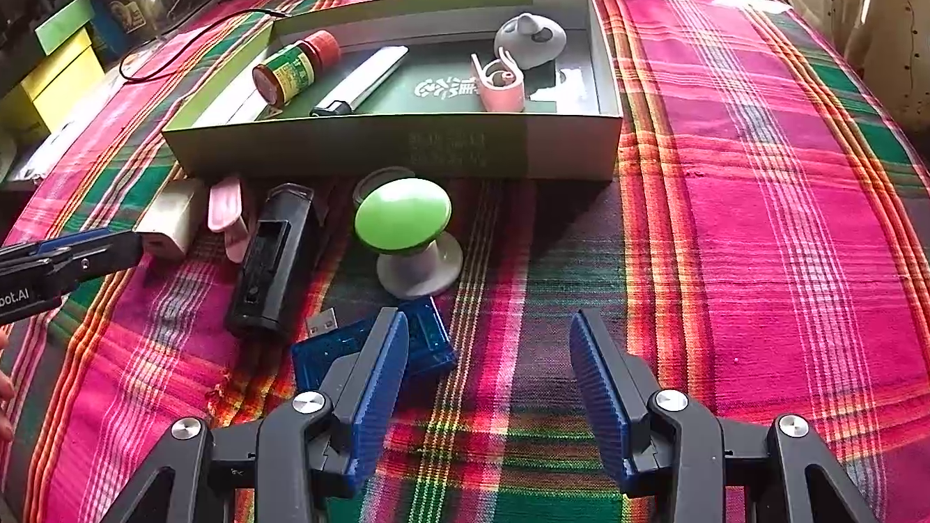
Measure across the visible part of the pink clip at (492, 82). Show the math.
Actual size ≈ 2.4 cm
Opposite edges: (476, 86), (523, 77)
Size in pixels = √((523 - 476)² + (86 - 77)²) = 48 px
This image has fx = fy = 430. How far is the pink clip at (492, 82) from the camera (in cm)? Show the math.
Distance = focal length · actual size / size in pixels = 430 · 2.4 / 48 = 21.5 cm
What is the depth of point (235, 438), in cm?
6.7
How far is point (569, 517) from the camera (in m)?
0.099
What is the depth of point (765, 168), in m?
0.178
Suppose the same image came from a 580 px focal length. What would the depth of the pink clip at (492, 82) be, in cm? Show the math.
Distance = focal length · actual size / size in pixels = 580 · 2.4 / 48 = 29.0 cm
